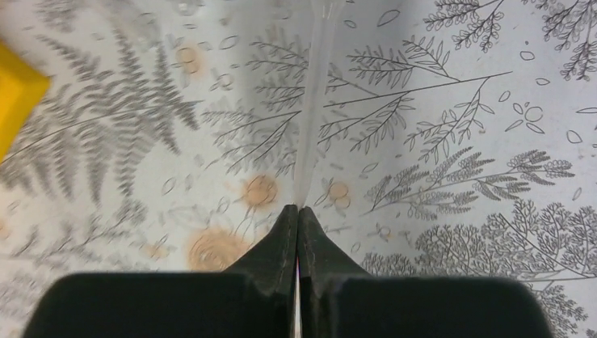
(1) please estimate depth for the point at column 548, row 253
(Unit: centimetres) A rough figure will do. Return JSON.
Solution: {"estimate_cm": 20}
(2) Which lies at a shorter distance from the camera: the point at column 232, row 247 or the point at column 565, row 143? Return JSON.
Solution: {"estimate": "point at column 565, row 143"}
(3) What distance separates the point at column 234, row 188 from the camera (centimetres)? A rough figure will do. Return JSON.
Solution: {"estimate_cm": 20}
(4) In three-dimensional space, how far apart are the point at column 529, row 228 and the point at column 170, row 67 (centimetres)? A rough figure will do. Return JSON.
Solution: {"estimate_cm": 22}
(5) distance camera the point at column 258, row 204
(Unit: centimetres) A rough figure will do. Return JSON.
Solution: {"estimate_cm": 21}
(6) Estimate, in the real 3D scene, the distance from the point at column 565, row 143 to the point at column 234, row 188. (Unit: centimetres) A rough figure will do. Return JSON.
Solution: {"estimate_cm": 18}
